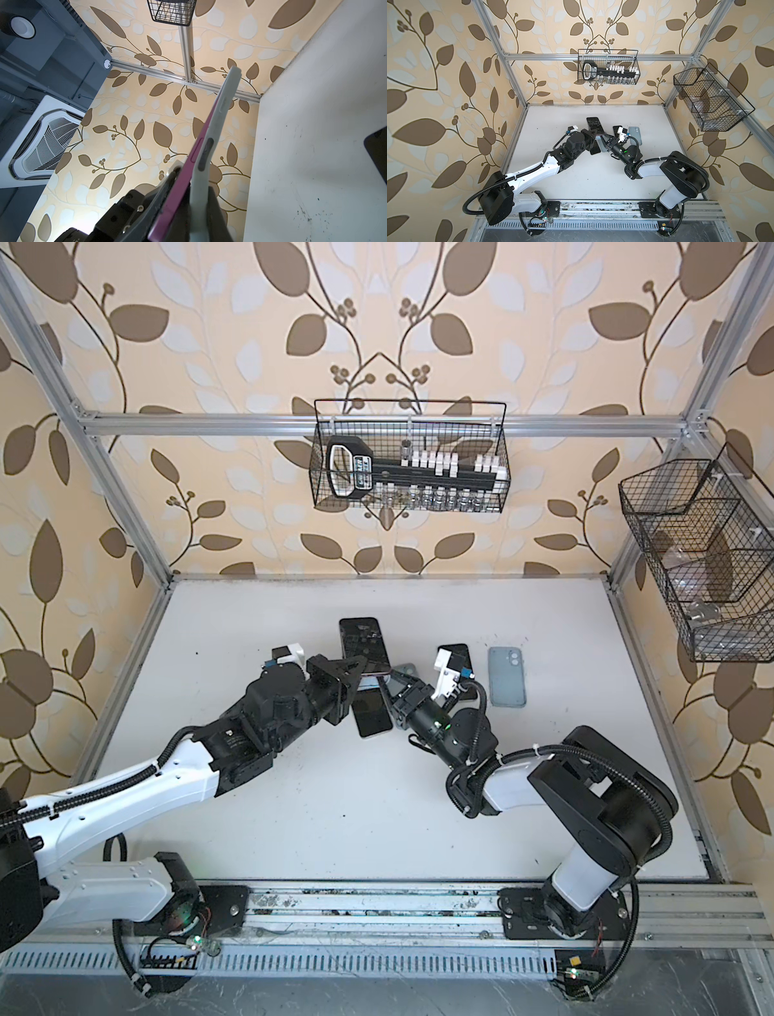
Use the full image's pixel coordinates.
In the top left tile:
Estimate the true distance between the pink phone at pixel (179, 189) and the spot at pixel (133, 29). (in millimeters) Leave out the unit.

731

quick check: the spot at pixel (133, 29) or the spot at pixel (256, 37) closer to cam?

spot at pixel (256, 37)

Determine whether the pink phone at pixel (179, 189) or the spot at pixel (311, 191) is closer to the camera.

pink phone at pixel (179, 189)

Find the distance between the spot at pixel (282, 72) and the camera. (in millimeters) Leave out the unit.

540

